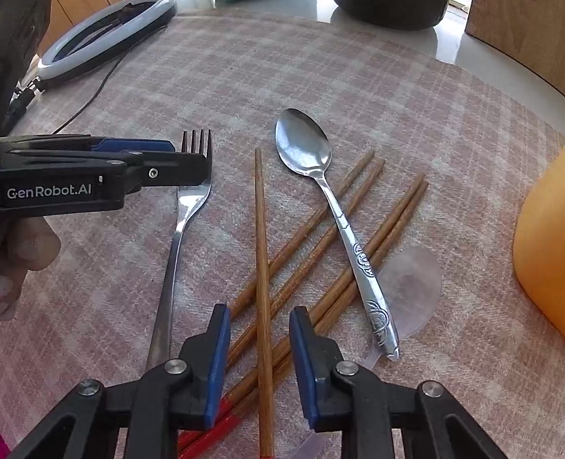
Q1. Is the single red-tipped chopstick @ (260, 239) more in the foreground than the spot at pixel (194, 369)? True or false?
A1. False.

Q2. For the spoon @ (302, 144) and the spot at pixel (366, 319), whose distance to the camera is larger?
A2. The spoon @ (302, 144).

Q3. What's the depth to the spot at pixel (66, 184)? Roughly is fine. Write numbers in words.
A3. Eight centimetres.

Q4. ok so the spot at pixel (204, 347) and the spot at pixel (79, 399), which one is further away from the camera in this shot
A4. The spot at pixel (204, 347).

Q5. the camera and the spot at pixel (80, 159) less than 20 centimetres apart? True or false?
A5. True.

Q6. How far away does the spot at pixel (29, 128) sit from the point where this was shot? Roughly is fine. Write numbers in words.
A6. Twenty-six centimetres.

